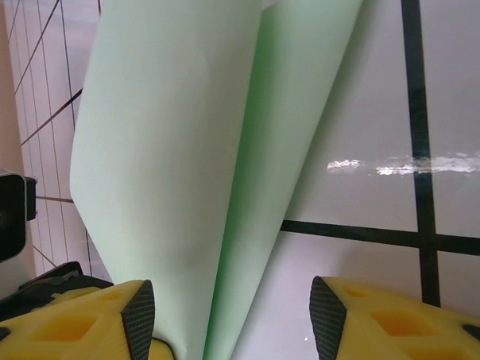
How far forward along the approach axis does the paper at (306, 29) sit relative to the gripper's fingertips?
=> ~0.037 m
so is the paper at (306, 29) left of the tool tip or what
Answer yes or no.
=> no
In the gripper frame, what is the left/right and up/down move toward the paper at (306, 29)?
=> right 0.022 m and up 0.071 m
